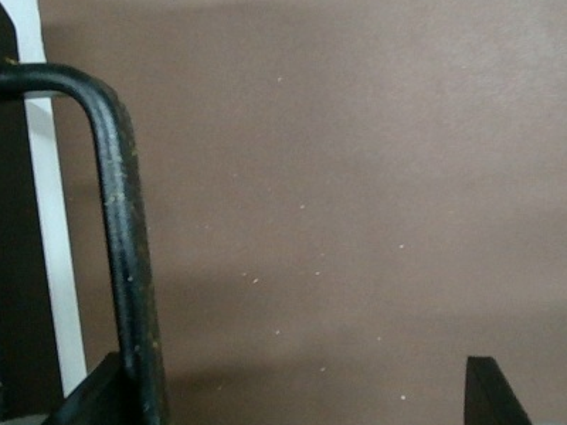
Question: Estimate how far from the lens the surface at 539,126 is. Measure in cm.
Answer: about 27.3 cm

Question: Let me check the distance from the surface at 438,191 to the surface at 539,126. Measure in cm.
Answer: about 6.3 cm

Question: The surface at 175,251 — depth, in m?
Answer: about 0.293 m

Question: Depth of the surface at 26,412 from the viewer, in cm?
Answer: about 15.9 cm

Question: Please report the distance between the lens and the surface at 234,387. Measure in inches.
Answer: about 11.7 in

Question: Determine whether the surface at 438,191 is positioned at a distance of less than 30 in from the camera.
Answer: yes

